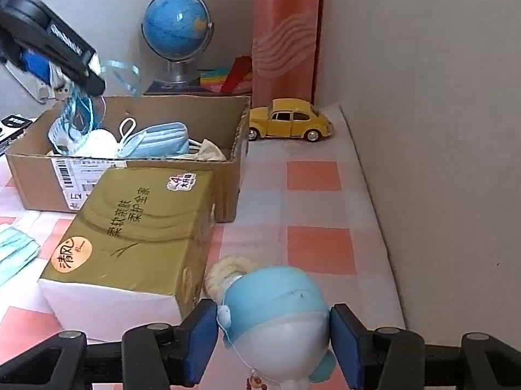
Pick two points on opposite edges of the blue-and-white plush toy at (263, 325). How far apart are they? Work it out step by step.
Real size: about 3.7 cm
Edge pixels: (225, 340), (324, 303)
Size in pixels = sqrt((324 - 225)^2 + (340 - 303)^2) = 106 px
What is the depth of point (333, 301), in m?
0.29
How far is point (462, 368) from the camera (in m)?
0.08
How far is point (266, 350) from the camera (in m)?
0.12
